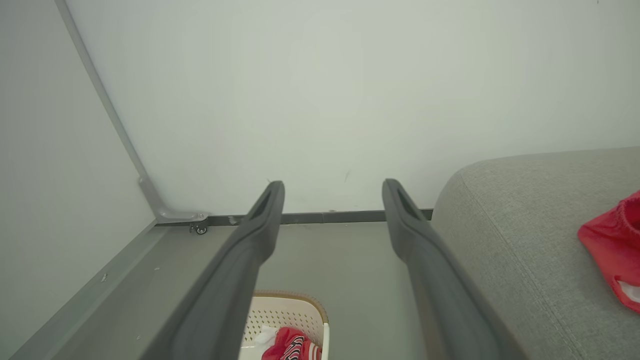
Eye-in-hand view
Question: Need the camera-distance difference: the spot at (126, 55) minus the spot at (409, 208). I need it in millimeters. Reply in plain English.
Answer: Compared with the spot at (409, 208), the spot at (126, 55) is farther from the lens by 632 mm.

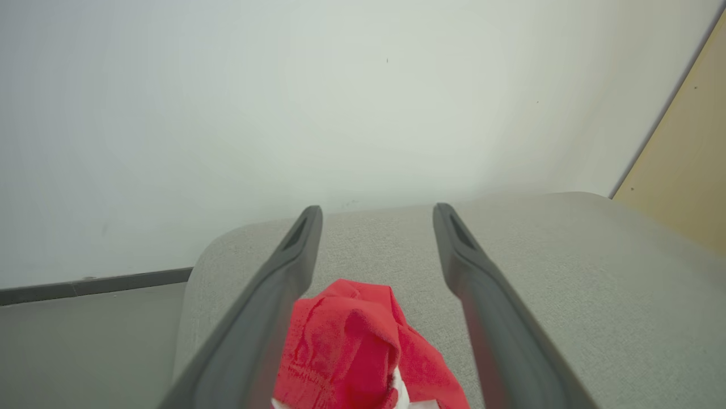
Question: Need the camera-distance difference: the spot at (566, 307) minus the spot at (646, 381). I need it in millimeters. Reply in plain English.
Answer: Compared with the spot at (646, 381), the spot at (566, 307) is farther from the lens by 76 mm.

